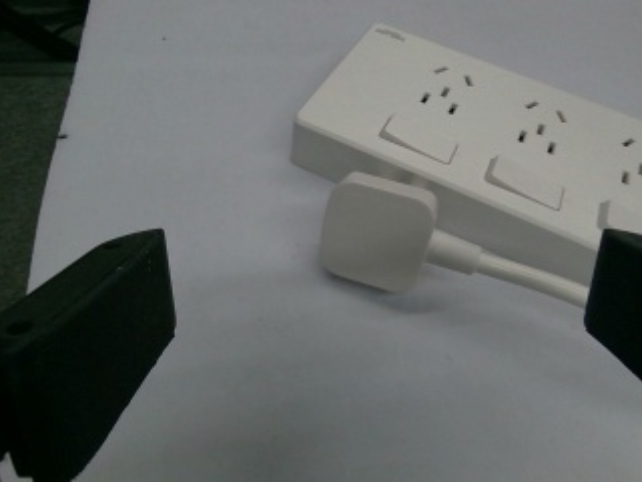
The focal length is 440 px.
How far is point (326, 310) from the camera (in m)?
0.158
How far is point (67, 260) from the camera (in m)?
0.157
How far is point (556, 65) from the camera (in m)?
0.264
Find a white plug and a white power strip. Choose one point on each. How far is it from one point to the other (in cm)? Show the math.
White plug: pixel (382, 237), depth ≈ 14.8 cm
White power strip: pixel (544, 169), depth ≈ 17.5 cm
Gap across the image ≈ 7.3 cm
Depth gap = 17.5 - 14.8 = 2.7 cm
Distance = √(gap across the image² + depth gap²) = √(7.3² + 2.7²) = 7.8 cm
